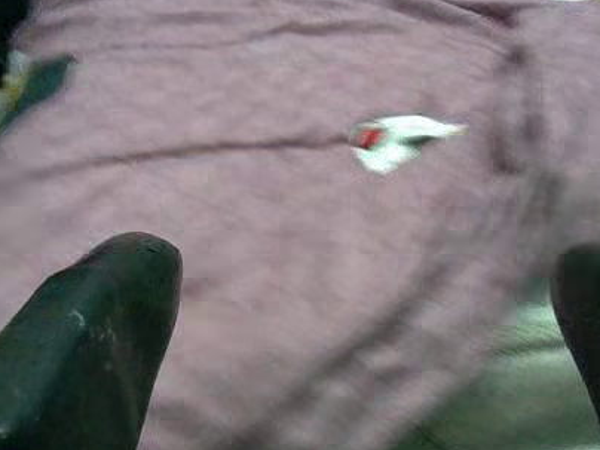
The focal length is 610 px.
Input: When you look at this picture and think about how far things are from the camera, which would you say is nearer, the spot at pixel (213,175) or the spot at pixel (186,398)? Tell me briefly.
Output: The spot at pixel (186,398) is in front.
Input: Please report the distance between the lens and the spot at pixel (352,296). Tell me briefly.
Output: Close to 23.3 cm.
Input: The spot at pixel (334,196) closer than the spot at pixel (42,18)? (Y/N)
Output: Y
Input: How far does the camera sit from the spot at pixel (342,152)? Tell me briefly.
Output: That's 33.8 cm.
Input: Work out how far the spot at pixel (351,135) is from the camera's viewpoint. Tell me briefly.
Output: I'd say 34.9 cm.
